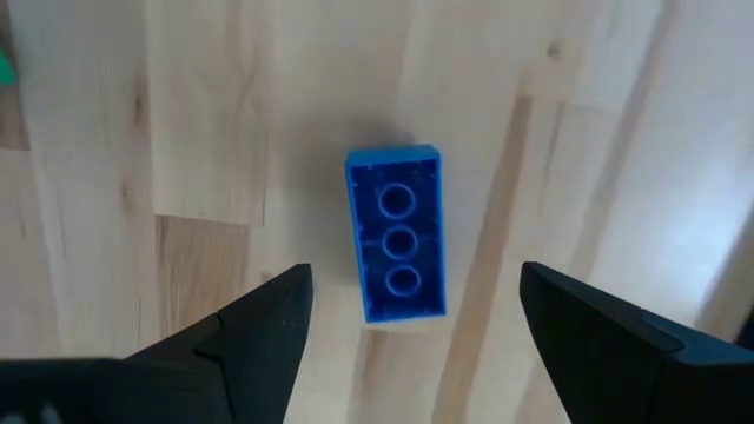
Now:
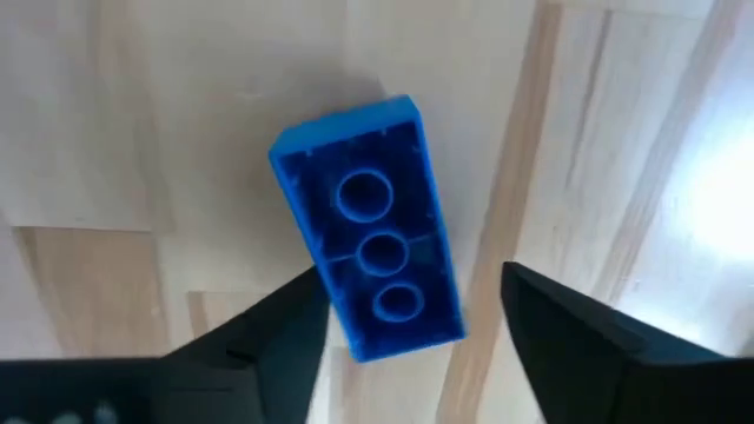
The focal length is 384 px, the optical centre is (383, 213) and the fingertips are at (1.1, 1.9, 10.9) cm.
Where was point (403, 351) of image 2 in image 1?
[401, 319]
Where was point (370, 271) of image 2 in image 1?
[390, 254]
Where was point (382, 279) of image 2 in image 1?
[395, 262]
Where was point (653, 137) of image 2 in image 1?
[592, 190]
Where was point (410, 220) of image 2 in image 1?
[420, 223]
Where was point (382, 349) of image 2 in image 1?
[385, 315]
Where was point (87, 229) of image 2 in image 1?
[204, 220]
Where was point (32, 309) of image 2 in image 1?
[150, 276]
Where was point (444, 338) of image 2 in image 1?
[432, 313]
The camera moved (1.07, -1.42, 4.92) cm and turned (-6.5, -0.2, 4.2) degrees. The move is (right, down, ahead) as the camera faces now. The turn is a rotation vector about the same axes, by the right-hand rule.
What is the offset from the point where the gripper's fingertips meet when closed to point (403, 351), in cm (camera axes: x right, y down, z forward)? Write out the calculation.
Same point in image 1: (401, 319)
Lens distortion: small
Without the rotation = (401, 319) rotated by (6.5, 0.2, -4.2) degrees = (408, 272)
Shift in y = 272 - 351 = -79 px
Pixels from centre = 272 - 213 = 59 px
Depth = (focal length * move down - pixels from centre * move ahead) / shift = (384 * (-1.42) - 59 * 4.92) / (-79) = (-545.28 - 290.28) / (-79) = -835.56 / (-79) = 10.6 cm
Right of the camera = (x - centre x) * depth / focal length = (403 - 383) * 10.6 / 384 = 0.6 cm
Down from the camera = (y - centre y) * depth / focal length = (351 - 213) * 10.6 / 384 = 3.8 cm
Offset = (right, down, depth) - fingertips = (0.6, 3.8, 10.6) - (1.1, 1.9, 10.9) = (-0.5, 1.9, -0.3) cm
Would closing now pinch that exact spot? maybe
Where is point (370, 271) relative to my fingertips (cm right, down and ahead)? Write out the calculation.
Same point in image 1: (390, 254)
Lens distortion: small
Without the rotation = (390, 254) rotated by (6.5, 0.2, -4.2) degrees = (393, 210)
Shift in y = 210 - 271 = -61 px
Pixels from centre = 210 - 213 = -3 px
Depth = (focal length * move down - pixels from centre * move ahead) / shift = (384 * (-1.42) - (-3) * 4.92) / (-61) = (-545.28 - (-14.76)) / (-61) = -530.52 / (-61) = 8.7 cm
Right of the camera = (x - centre x) * depth / focal length = (370 - 383) * 8.7 / 384 = -0.3 cm
Down from the camera = (y - centre y) * depth / focal length = (271 - 213) * 8.7 / 384 = 1.3 cm
Offset = (right, down, depth) - fingertips = (-0.3, 1.3, 8.7) - (1.1, 1.9, 10.9) = (-1.4, -0.6, -2.2) cm
Would closing now pinch that exact spot? maybe
